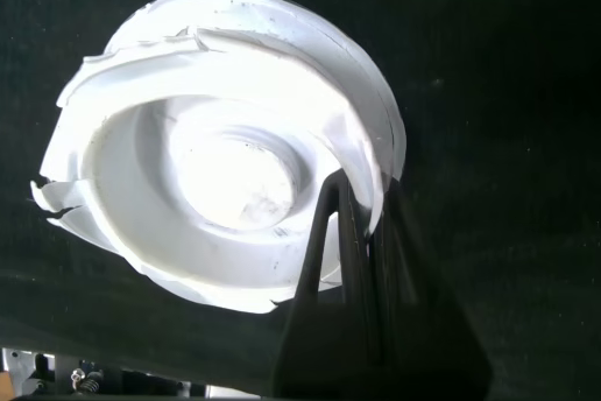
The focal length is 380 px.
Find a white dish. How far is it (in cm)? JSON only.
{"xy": [218, 202], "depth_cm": 13.9}
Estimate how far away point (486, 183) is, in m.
0.127
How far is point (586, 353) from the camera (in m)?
0.194
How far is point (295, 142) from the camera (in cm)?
12.5
